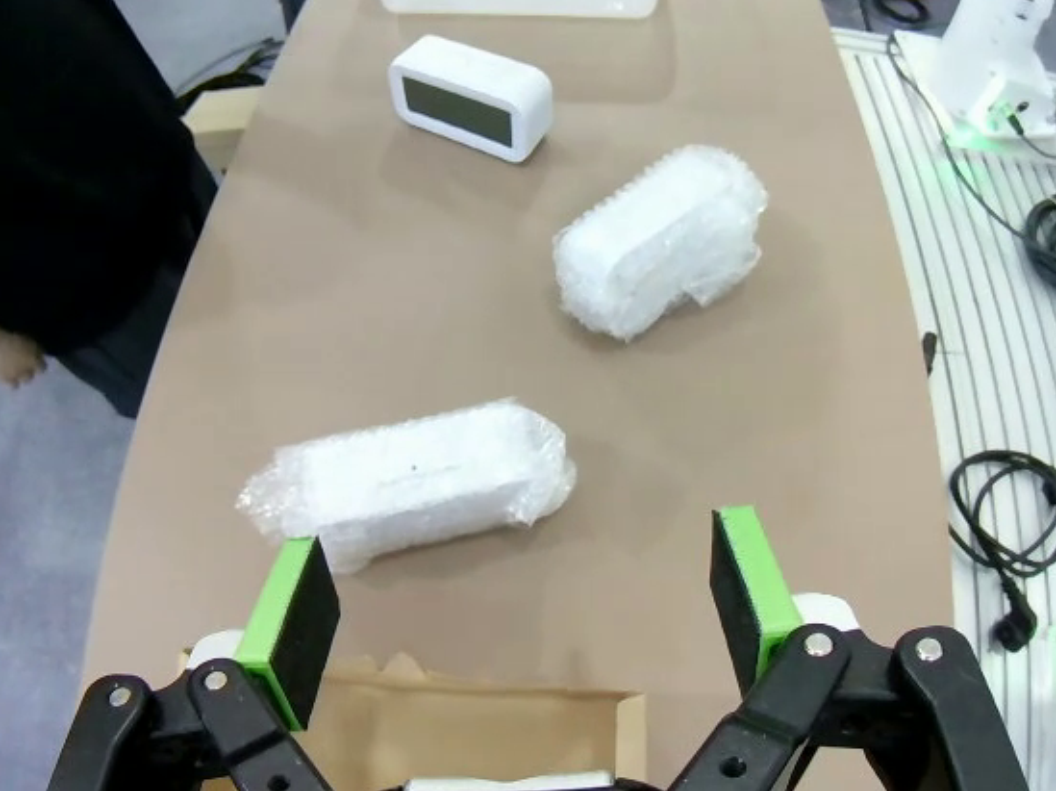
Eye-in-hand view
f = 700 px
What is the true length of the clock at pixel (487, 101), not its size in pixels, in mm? 144 millimetres.
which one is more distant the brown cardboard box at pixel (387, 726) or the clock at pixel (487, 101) The clock.
